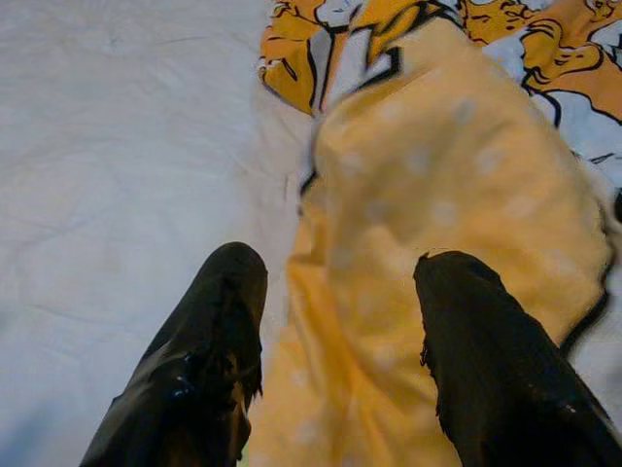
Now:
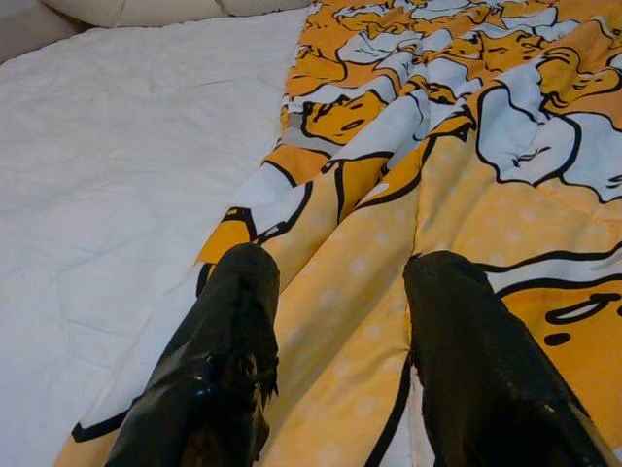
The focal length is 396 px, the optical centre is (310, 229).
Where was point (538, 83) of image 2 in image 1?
[522, 56]
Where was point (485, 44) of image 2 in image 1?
[469, 10]
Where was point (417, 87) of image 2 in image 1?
hidden
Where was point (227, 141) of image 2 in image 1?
[199, 107]
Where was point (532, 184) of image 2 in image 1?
hidden
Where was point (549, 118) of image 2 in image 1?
[531, 95]
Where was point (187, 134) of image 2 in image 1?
[154, 98]
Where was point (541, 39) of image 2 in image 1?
[525, 8]
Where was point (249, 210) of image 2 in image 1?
moved
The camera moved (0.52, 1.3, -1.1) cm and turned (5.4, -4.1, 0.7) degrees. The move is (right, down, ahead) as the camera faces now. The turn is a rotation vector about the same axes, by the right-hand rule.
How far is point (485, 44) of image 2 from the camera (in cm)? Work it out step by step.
In image 1: (469, 10)
Lens distortion: small
Corrected for the turn = (469, 10) rotated by (-5.4, 4.1, -0.7) degrees = (492, 49)
Parallax in x = 492 - 485 = 7 px, too small to triangulate
Depth ~ 62.3 cm
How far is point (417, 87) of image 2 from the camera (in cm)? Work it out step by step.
In image 1: hidden, so can't triangulate
Depth ~ 43.9 cm
